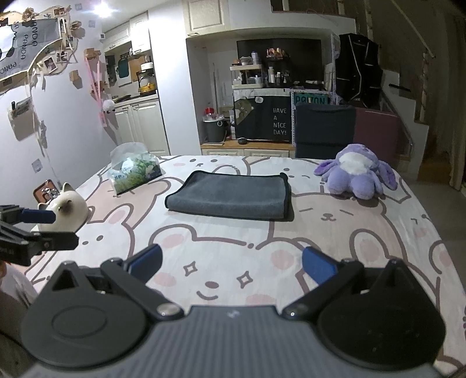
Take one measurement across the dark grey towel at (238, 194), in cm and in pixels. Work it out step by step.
Physical span ≈ 30.5 cm
Endpoints: (172, 193), (290, 196)
Span in the image = sqrt((290 - 172)^2 + (196 - 193)^2) = 118 px
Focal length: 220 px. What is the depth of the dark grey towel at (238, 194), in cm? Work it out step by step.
Depth = focal length * physical span / span in the image = 220 * 30.5 / 118 = 56.9 cm
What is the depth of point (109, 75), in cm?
261.3
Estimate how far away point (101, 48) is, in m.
0.929
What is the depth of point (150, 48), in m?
1.893
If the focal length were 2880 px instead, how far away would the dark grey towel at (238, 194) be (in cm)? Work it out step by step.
Depth = focal length * physical span / span in the image = 2880 * 30.5 / 118 = 744.4 cm
